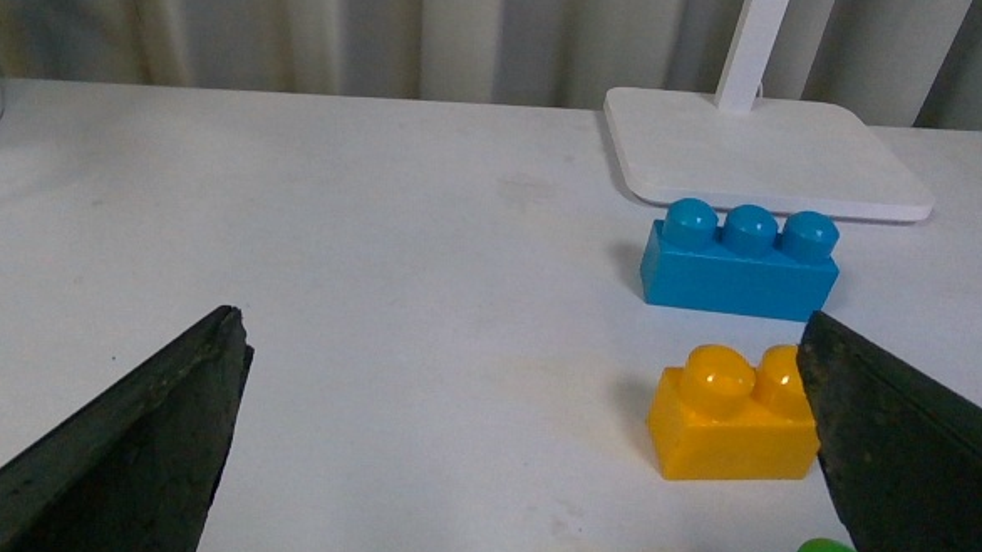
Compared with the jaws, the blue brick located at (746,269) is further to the right in the image.
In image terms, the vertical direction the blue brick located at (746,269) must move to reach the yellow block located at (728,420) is down.
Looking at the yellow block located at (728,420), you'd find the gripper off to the left in this shot.
